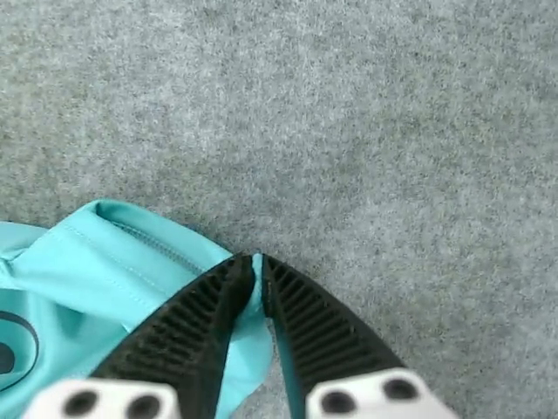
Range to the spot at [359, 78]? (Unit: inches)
Looks like 7.9 in.

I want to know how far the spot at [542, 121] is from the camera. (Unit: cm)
Around 20.5 cm.

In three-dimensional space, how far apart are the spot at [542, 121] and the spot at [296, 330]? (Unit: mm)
About 186 mm apart.

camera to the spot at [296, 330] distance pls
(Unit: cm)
9.9 cm or so.

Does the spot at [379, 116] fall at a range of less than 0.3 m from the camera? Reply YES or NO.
YES

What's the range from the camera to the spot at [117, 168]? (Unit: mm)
Roughly 204 mm from the viewpoint.

